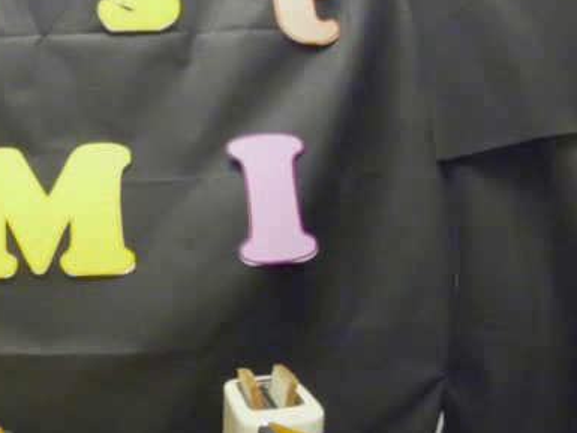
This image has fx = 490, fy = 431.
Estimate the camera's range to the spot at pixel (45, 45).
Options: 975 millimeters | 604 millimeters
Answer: 975 millimeters
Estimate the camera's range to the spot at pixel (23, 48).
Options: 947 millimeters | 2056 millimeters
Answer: 947 millimeters
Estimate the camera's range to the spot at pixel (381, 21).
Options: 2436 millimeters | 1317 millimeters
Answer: 1317 millimeters
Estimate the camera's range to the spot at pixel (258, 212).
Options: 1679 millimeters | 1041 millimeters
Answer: 1041 millimeters
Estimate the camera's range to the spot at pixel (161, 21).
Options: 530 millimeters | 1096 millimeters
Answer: 1096 millimeters
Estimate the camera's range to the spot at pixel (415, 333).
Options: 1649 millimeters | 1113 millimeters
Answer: 1113 millimeters
